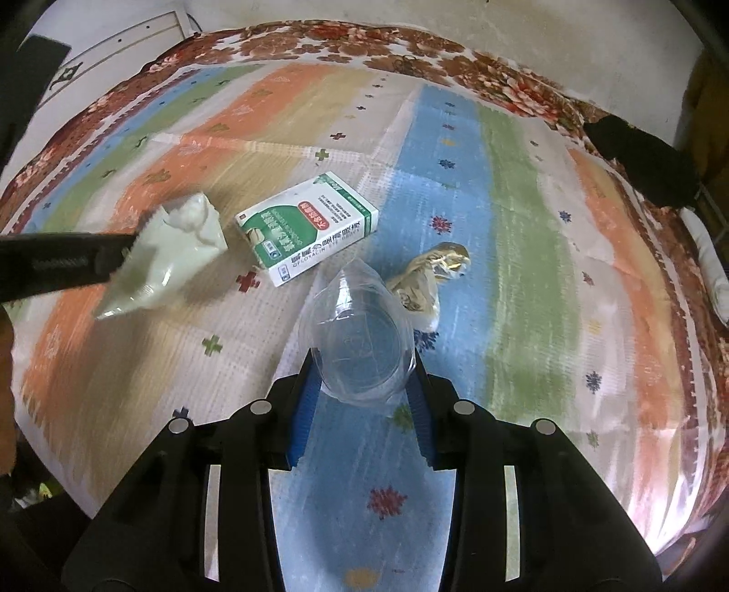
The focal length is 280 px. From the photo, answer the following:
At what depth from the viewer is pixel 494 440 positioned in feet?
0.196

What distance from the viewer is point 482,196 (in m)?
0.291

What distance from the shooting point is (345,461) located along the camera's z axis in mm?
146

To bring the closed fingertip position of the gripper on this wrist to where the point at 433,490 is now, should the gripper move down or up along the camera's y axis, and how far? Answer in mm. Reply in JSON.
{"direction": "down", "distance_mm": 93}

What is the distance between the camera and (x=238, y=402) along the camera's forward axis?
15.7cm

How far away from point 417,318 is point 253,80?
0.586 metres

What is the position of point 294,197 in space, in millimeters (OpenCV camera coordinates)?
(-57, -76, 222)

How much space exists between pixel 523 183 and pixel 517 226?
0.350 feet

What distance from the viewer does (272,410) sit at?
0.248 ft

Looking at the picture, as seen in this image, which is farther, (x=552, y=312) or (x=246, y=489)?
(x=552, y=312)

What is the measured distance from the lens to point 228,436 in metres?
0.062

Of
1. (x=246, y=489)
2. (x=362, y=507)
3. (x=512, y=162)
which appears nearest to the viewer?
(x=246, y=489)

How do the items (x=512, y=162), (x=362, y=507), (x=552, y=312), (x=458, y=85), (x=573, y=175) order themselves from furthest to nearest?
(x=458, y=85) > (x=573, y=175) > (x=512, y=162) > (x=552, y=312) > (x=362, y=507)

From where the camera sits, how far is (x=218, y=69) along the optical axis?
0.503 meters

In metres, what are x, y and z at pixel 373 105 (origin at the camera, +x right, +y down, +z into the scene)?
(0.020, -0.299, 0.388)

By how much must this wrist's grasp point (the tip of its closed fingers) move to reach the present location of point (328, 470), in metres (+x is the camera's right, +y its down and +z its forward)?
(-0.021, 0.073, 0.012)

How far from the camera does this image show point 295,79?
1.442ft

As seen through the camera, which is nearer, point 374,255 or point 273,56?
point 374,255

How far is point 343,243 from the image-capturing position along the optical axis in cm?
22.2

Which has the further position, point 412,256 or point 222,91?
point 222,91

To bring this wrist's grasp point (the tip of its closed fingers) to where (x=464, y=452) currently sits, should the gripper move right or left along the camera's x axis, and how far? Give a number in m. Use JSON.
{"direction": "right", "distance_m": 0.026}

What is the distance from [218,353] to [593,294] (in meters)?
0.375

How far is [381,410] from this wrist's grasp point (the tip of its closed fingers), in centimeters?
5.7

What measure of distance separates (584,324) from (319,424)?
268 millimetres

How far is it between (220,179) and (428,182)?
0.232 meters

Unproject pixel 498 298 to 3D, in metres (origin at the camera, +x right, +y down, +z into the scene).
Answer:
(0.120, 0.009, 0.224)

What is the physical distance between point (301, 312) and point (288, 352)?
32 millimetres
